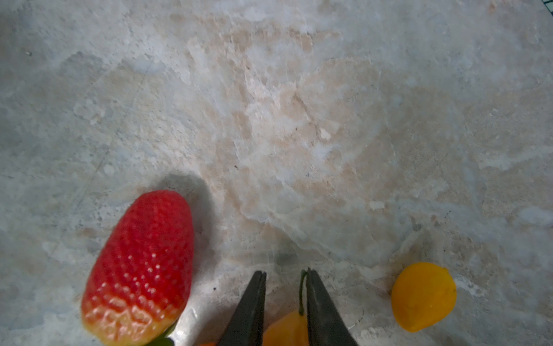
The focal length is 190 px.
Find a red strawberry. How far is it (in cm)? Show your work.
Location: (137, 292)
Edge pixels: (103, 249), (189, 293)
Size in the image = √((189 - 103)² + (293 - 249)²) = 97 px
Real size ≈ 3.9 cm
Distance = focal length × real size / size in the image = 190 × 3.9 / 97 = 7.6 cm
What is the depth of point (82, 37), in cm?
10.5
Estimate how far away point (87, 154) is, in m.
0.102
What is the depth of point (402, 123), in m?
0.131
